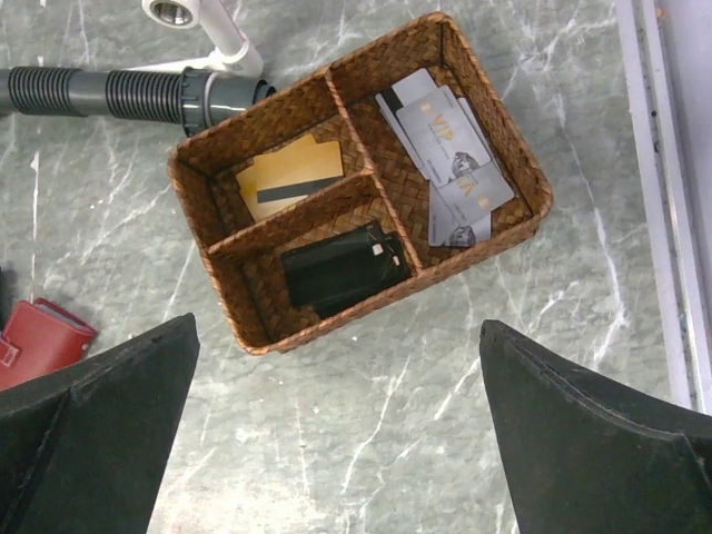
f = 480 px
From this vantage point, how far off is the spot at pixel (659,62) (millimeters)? 430 millimeters
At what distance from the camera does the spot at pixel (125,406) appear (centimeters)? 10 centimeters
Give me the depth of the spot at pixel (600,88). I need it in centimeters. 43 centimeters
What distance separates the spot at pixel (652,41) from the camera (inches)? 17 inches
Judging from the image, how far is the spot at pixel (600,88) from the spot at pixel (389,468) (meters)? 0.39 meters
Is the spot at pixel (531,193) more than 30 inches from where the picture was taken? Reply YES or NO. NO
